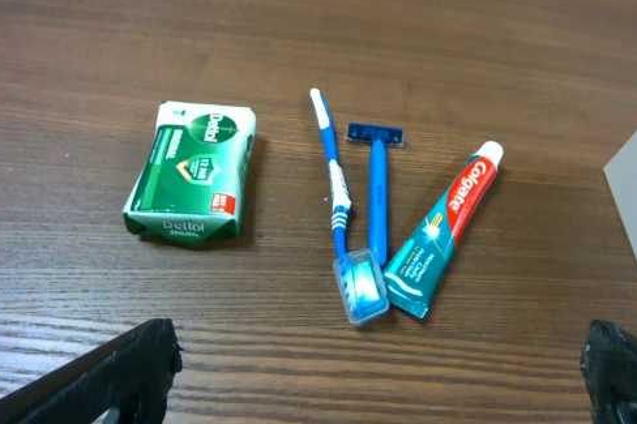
Edge to edge, how wide is the green soap box? Roughly is fine. 0.05 metres
The green soap box at (182, 208) from the toothpaste tube at (414, 269), distance? Roughly is fine. 0.13 metres
Please report the distance between the lens and the green soap box. Roughly is fine. 0.22 metres
please estimate depth for the toothpaste tube at (414, 269)
Roughly is fine. 0.24 metres
